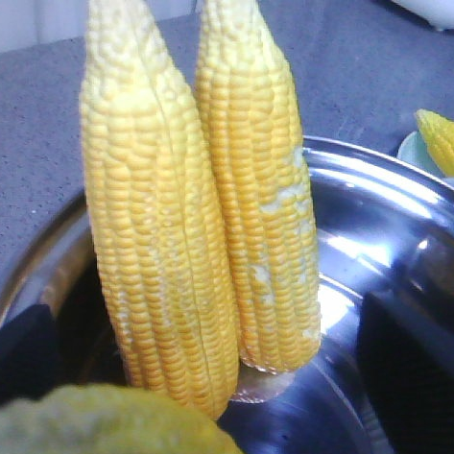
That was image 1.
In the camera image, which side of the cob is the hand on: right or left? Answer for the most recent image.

Right.

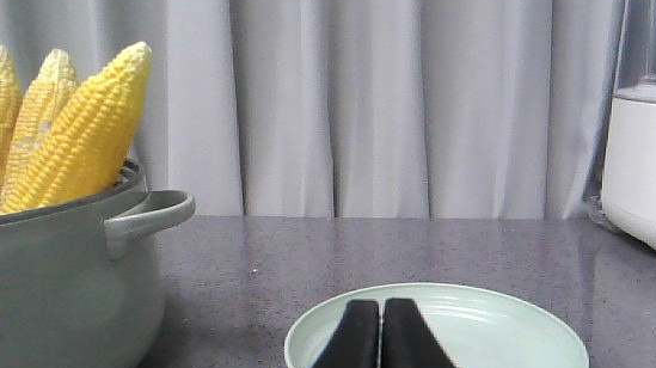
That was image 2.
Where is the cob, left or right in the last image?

Left.

